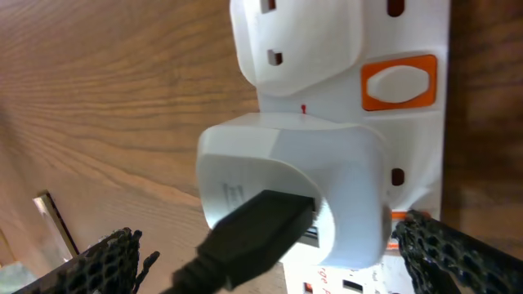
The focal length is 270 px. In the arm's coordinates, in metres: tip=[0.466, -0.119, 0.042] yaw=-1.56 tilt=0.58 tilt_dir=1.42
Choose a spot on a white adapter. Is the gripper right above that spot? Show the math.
White adapter: at (341, 58)
Where the gripper would land: (318, 181)
Offset right in the picture ~ 0.016 m
Offset up in the picture ~ 0.063 m
Picture right, in the arm's axes = (cos(yaw), sin(yaw)) = (cos(-1.56), sin(-1.56)) = (0.011, -1.000)
Picture up, in the arm's axes = (-sin(yaw), cos(yaw)) = (1.000, 0.011)
Move = offset right * picture right + offset up * picture up = 0.016 * (0.011, -1.000) + 0.063 * (1.000, 0.011) = (0.063, -0.015) m
New position = tip + move = (0.466, -0.119) + (0.063, -0.015) = (0.529, -0.134) m
Length of the move = sqrt(0.063**2 + (-0.015)**2) = 0.065 m
Lined up (within 0.02 m)? 0.065 >= 0.02, so no
